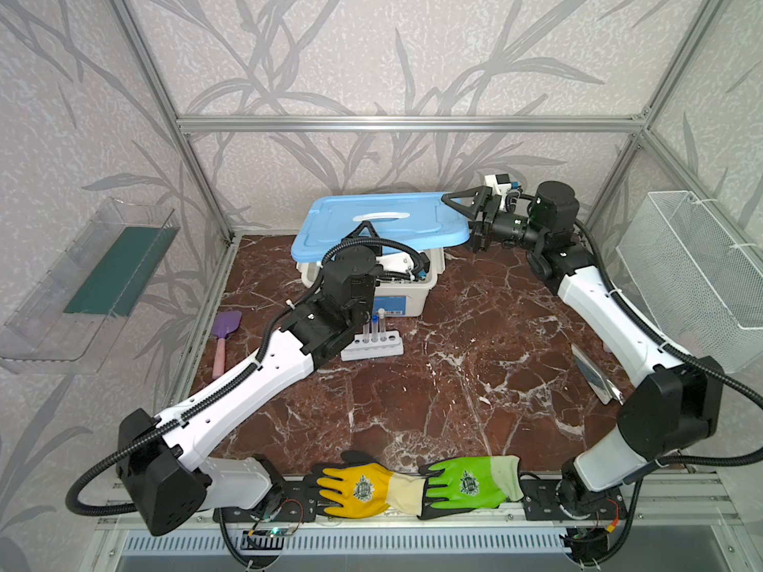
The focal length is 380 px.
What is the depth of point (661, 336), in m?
0.48
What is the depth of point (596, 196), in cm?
118.1
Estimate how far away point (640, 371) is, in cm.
47.0
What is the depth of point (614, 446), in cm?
55.9
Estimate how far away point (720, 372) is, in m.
0.45
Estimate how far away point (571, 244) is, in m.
0.64
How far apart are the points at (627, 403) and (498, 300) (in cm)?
60.2
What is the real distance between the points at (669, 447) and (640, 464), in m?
0.10
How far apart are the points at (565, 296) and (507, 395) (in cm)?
41.3
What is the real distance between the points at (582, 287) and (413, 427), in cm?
50.4
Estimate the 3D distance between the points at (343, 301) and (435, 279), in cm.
42.8
